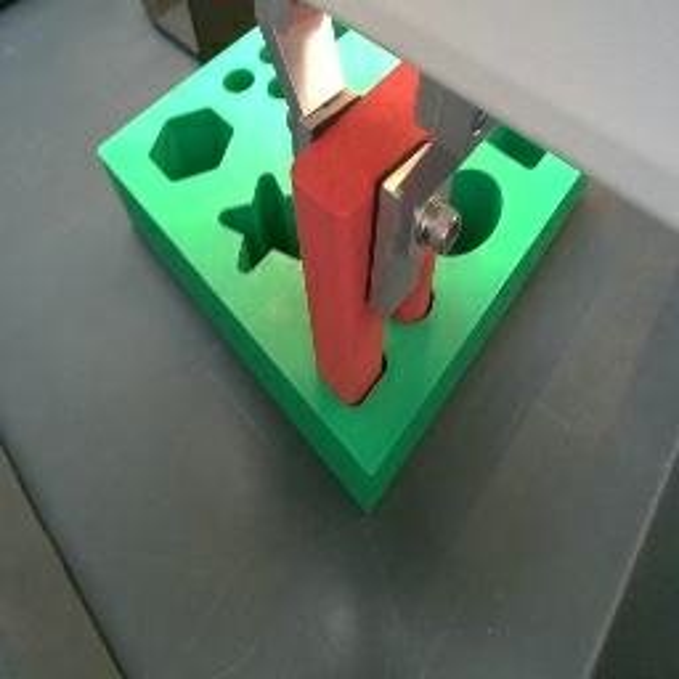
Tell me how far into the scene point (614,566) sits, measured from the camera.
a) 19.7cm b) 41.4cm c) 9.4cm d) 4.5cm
a
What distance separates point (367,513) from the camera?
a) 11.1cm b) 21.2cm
b
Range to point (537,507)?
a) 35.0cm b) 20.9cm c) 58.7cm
b
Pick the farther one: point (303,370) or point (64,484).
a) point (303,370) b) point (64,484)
b
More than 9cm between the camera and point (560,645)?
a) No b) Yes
b
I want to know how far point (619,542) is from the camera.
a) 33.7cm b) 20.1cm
b
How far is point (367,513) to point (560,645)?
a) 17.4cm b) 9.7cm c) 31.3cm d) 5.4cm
b
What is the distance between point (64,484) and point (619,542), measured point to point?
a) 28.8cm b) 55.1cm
a
